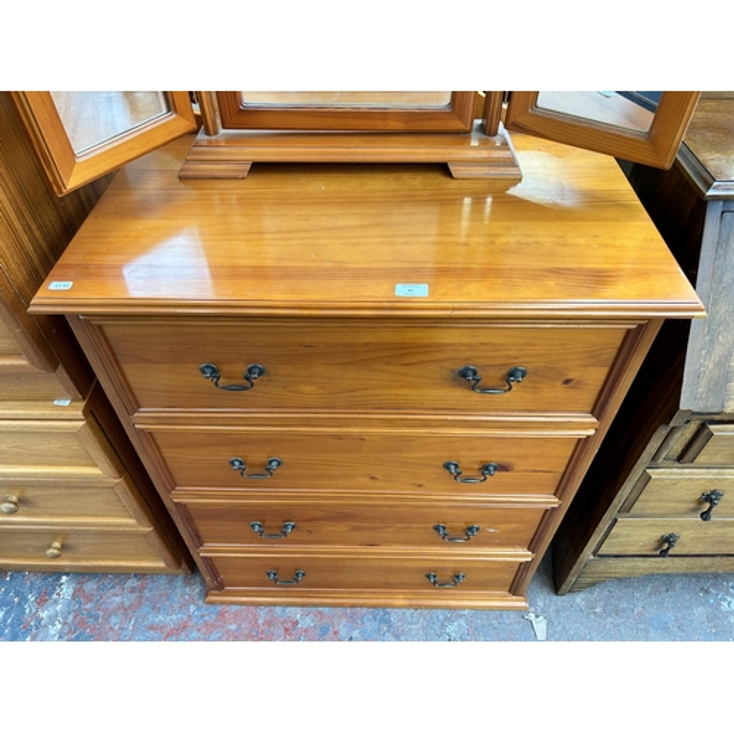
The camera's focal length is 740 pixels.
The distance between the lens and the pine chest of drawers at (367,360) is 98.9 centimeters.
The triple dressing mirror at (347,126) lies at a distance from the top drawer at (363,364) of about 35.2 centimeters.
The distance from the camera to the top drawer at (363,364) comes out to 99.5 centimeters.
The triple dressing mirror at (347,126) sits 107.0 centimeters from the camera.
